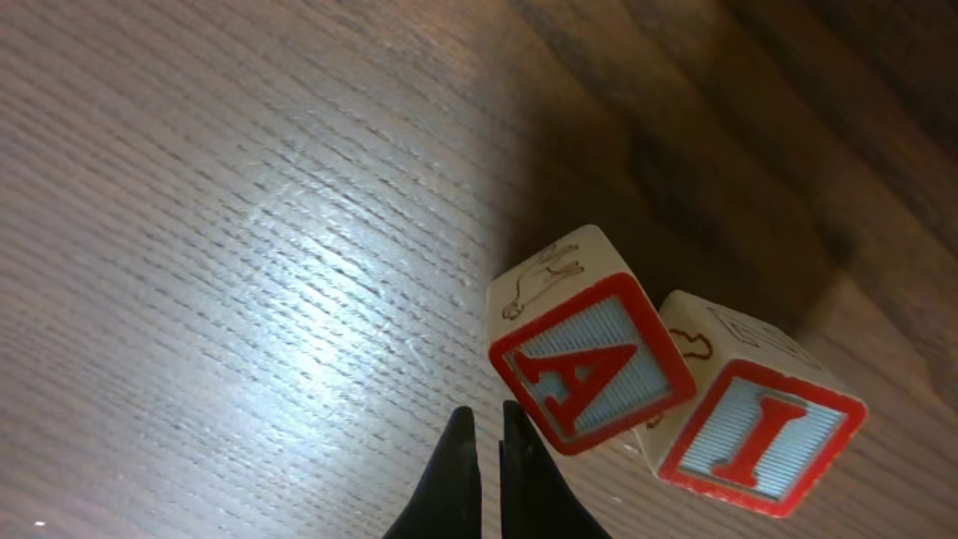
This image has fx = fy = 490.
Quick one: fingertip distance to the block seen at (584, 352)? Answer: 3.0 cm.
